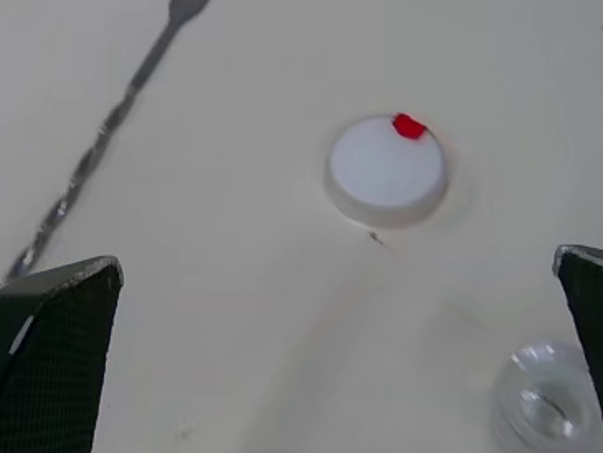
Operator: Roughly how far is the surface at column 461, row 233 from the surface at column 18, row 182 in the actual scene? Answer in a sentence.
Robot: The real-world distance between the surface at column 461, row 233 and the surface at column 18, row 182 is approximately 14.5 centimetres.
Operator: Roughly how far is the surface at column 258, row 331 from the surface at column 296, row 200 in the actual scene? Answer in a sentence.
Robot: The real-world distance between the surface at column 258, row 331 and the surface at column 296, row 200 is approximately 4.6 centimetres.
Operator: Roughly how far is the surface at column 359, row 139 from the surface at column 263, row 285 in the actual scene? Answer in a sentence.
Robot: The real-world distance between the surface at column 359, row 139 and the surface at column 263, row 285 is approximately 5.5 centimetres.
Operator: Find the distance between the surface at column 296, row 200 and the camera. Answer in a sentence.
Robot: From the viewpoint of this photo, the surface at column 296, row 200 is 20.8 centimetres away.
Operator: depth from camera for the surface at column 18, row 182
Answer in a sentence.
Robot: The surface at column 18, row 182 has a depth from the camera of 21.5 centimetres.
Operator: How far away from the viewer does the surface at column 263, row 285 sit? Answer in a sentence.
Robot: The camera is separated from the surface at column 263, row 285 by 19.3 centimetres.
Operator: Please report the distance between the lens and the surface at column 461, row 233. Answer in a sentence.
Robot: From where the picture was taken, the surface at column 461, row 233 is about 20.0 centimetres away.
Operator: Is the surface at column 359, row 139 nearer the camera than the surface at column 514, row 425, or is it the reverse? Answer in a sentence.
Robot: In the comparison between the surface at column 359, row 139 and the surface at column 514, row 425, the closer to the camera is the surface at column 514, row 425.
